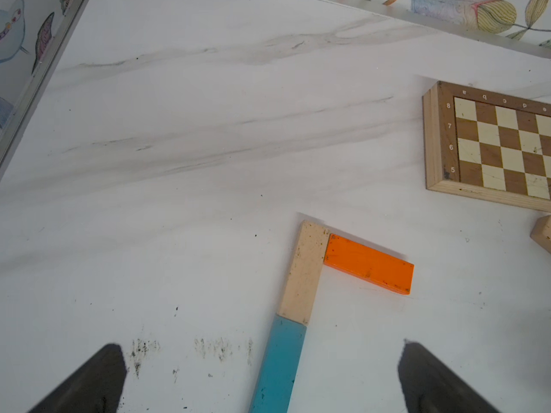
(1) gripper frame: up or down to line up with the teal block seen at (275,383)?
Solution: down
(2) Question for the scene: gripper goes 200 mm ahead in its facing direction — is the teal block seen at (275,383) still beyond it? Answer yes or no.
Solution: no
